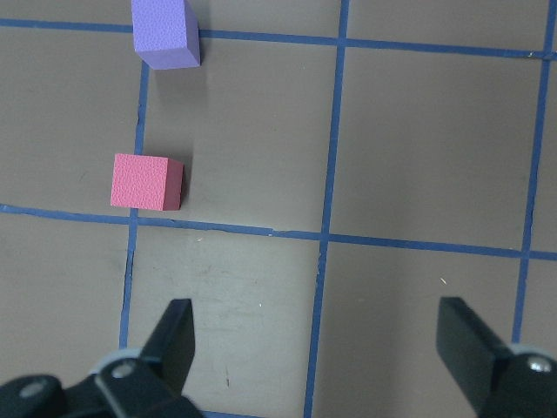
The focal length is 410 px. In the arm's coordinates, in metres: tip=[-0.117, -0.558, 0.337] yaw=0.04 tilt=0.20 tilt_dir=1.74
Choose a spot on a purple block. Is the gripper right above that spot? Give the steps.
Purple block: at (165, 23)
Spot straight below the gripper: (309, 236)
Gap right in the picture ≈ -0.152 m
Gap up in the picture ≈ 0.236 m
Picture right, in the arm's axes = (cos(yaw), sin(yaw)) = (cos(0.04), sin(0.04)) = (0.999, 0.040)
Picture up, in the arm's axes = (-sin(yaw), cos(yaw)) = (-0.040, 0.999)
Move = gap right × picture right + gap up × picture up = -0.152 × (0.999, 0.040) + 0.236 × (-0.040, 0.999) = (-0.161, 0.230) m
New position = tip + move = (-0.117, -0.558) + (-0.161, 0.230) = (-0.278, -0.328) m
Length of the move = √((-0.161)² + 0.230²) = 0.281 m
Lined up (within 0.02 m)? 0.281 ≥ 0.02, so no
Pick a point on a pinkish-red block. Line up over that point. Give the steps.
Pinkish-red block: at (145, 182)
Spot straight below the gripper: (309, 236)
Gap right in the picture ≈ -0.178 m
Gap up in the picture ≈ 0.066 m
Picture right, in the arm's axes = (cos(yaw), sin(yaw)) = (cos(0.04), sin(0.04)) = (0.999, 0.040)
Picture up, in the arm's axes = (-sin(yaw), cos(yaw)) = (-0.040, 0.999)
Move = gap right × picture right + gap up × picture up = -0.178 × (0.999, 0.040) + 0.066 × (-0.040, 0.999) = (-0.180, 0.059) m
New position = tip + move = (-0.117, -0.558) + (-0.180, 0.059) = (-0.297, -0.499) m
Length of the move = √((-0.180)² + 0.059²) = 0.189 m
Lined up before the move (within 0.02 m)? 0.189 ≥ 0.02, so no
